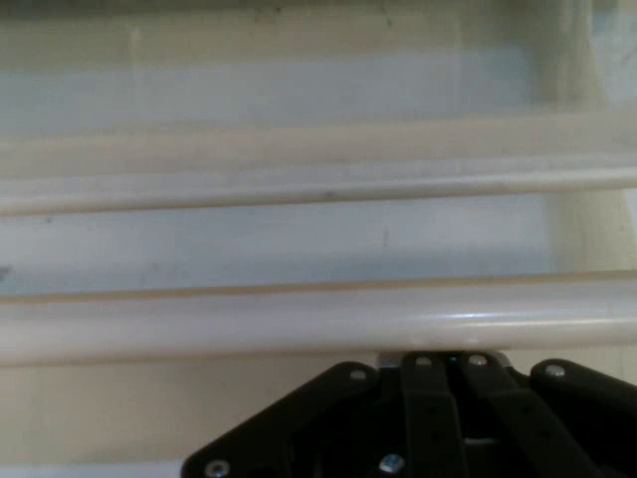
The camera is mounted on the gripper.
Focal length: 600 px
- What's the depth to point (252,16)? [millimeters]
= 369
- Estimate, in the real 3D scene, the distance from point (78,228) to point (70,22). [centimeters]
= 15.1
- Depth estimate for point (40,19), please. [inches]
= 14.9
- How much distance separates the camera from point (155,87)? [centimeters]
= 34.9
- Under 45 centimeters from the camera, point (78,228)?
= yes
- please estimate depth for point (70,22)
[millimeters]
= 376
